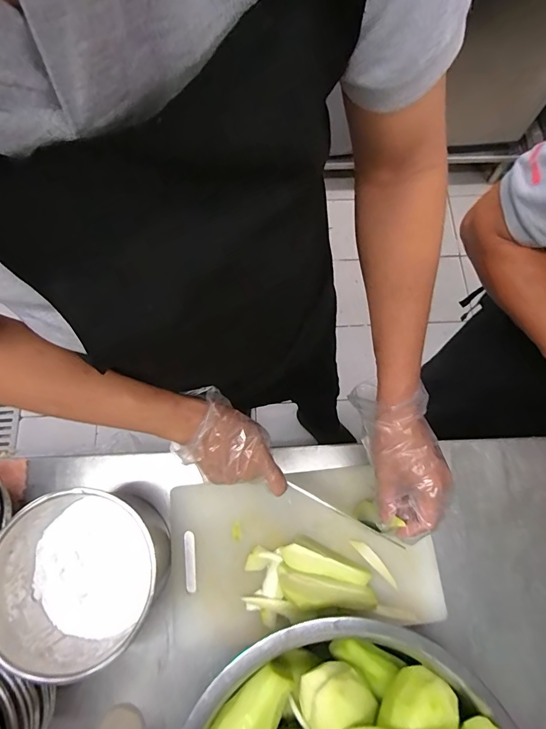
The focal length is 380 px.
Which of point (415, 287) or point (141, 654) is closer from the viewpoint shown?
point (415, 287)

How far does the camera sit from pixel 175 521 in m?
0.556

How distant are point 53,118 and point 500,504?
685mm

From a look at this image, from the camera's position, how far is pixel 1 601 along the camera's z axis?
44.9 centimetres

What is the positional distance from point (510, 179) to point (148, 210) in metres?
0.460

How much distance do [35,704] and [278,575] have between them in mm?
298

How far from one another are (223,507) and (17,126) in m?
0.495

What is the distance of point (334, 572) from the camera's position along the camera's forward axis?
50.3 cm

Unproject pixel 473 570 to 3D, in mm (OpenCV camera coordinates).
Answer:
(287, 295, 541)

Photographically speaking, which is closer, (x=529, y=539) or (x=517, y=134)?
(x=529, y=539)

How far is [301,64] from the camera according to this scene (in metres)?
0.194

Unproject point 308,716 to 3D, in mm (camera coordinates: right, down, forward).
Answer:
(38, 376, 404)

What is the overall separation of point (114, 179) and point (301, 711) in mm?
537

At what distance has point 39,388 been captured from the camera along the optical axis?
37.4cm

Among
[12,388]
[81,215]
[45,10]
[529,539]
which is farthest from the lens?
[529,539]

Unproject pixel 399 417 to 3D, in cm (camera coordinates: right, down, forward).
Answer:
(13.8, 5.8, 41.2)

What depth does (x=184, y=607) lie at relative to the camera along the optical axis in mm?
526

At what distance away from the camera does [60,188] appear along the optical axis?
0.617 ft

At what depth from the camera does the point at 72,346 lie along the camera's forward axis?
1.146 feet

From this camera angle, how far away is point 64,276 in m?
0.223

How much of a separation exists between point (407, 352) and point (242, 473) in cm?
23.3

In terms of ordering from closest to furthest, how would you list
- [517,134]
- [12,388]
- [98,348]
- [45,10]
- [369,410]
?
1. [45,10]
2. [98,348]
3. [12,388]
4. [369,410]
5. [517,134]

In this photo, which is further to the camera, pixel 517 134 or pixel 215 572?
pixel 517 134
